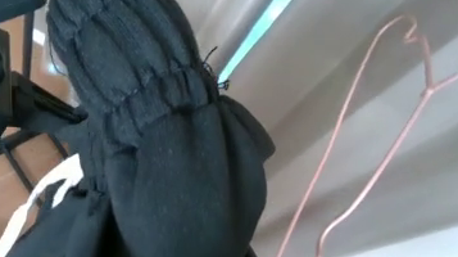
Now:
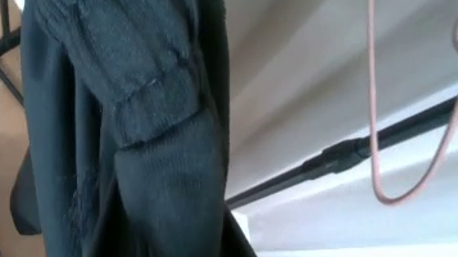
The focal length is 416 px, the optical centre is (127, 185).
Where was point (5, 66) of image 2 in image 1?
[19, 156]
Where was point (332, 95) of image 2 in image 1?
[310, 225]
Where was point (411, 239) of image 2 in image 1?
out of view
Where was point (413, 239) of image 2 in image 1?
out of view
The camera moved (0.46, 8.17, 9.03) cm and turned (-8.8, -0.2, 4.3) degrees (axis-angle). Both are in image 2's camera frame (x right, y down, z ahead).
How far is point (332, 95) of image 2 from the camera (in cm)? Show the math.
In image 1: (310, 225)
Lens distortion: small
Corrected for the turn = (310, 225) rotated by (8.8, 0.2, -4.3) degrees = (312, 147)
Parallax in y = 147 - 95 = 52 px
Pixels from centre = 147 - 185 = -38 px
Depth = (focal length × move down - pixels from centre × move ahead) / parallax = (416 × 8.17 - (-38) × 9.03) / 52 = (3398.72 - (-343.14)) / 52 = 3741.86 / 52 = 72.0 cm
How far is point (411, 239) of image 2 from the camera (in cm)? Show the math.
In image 1: out of view, so can't triangulate
Depth ≈ 71.8 cm
